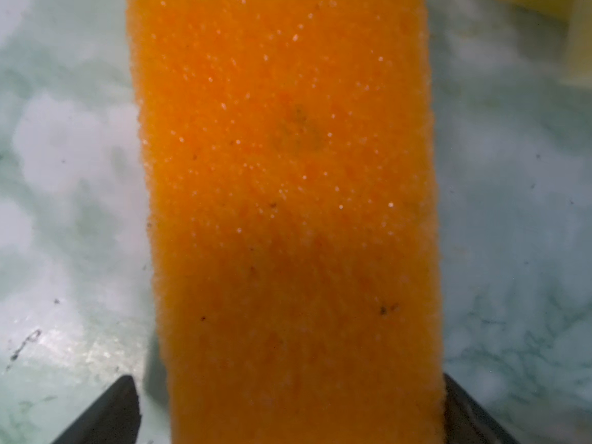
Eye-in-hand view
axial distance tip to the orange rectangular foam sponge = 2 centimeters
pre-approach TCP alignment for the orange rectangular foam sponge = right 0 centimeters, up 8 centimeters
